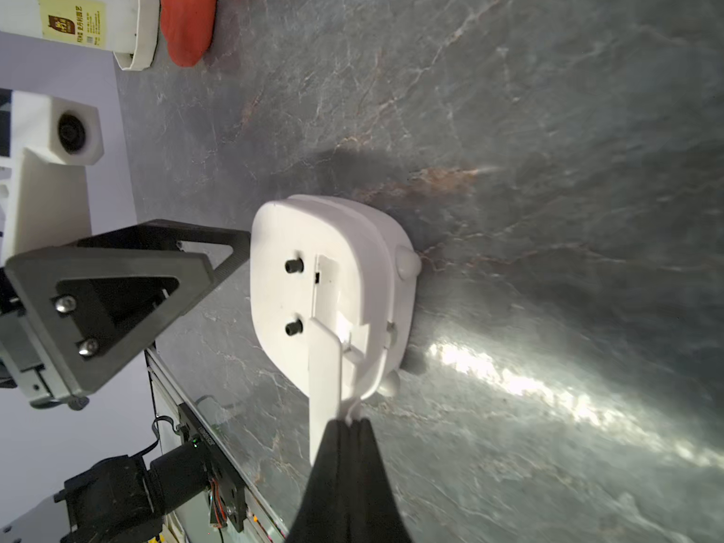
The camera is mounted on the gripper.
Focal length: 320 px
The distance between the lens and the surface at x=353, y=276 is 12.4 centimeters.
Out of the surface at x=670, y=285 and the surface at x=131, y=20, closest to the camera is the surface at x=670, y=285.
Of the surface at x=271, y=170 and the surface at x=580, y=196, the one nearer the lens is the surface at x=580, y=196.
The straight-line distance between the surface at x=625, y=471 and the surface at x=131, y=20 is 48.6 centimeters.
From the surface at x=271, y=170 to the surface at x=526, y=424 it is 19.5 centimeters.
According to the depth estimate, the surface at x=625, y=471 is 11.0 centimeters from the camera.
